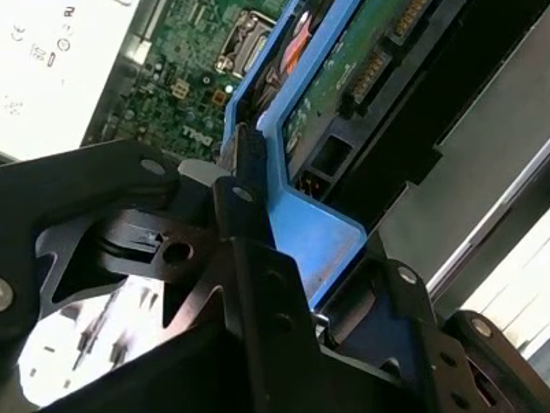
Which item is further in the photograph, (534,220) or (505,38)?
(534,220)

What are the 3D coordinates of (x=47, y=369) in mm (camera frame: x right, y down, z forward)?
(-257, 184, 594)

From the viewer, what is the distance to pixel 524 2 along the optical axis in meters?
0.12

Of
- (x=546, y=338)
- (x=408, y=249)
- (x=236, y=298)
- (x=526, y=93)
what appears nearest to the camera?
(x=236, y=298)

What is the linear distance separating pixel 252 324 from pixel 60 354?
55.7 centimetres

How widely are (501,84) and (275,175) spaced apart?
346mm

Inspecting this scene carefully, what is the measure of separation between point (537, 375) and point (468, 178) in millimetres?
293

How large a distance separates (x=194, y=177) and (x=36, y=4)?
0.20m

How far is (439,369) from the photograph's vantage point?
0.09 m

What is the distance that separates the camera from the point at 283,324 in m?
0.08

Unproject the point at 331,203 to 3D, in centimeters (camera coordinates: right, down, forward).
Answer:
(1.4, -0.1, 13.7)

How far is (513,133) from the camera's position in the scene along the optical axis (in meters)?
0.36

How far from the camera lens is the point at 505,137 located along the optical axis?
14.52 inches

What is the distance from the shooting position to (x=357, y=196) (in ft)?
0.45

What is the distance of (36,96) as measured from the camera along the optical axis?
0.29 m

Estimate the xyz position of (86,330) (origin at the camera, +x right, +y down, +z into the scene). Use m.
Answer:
(-0.197, 0.130, 0.555)

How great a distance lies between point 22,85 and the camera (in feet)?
0.94

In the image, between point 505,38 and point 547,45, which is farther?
point 547,45

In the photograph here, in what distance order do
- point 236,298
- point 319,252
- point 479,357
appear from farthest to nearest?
point 319,252 → point 479,357 → point 236,298

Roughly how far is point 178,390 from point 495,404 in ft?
0.22

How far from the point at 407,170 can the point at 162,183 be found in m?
0.06

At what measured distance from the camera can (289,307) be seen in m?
0.09

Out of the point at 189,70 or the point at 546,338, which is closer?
the point at 189,70
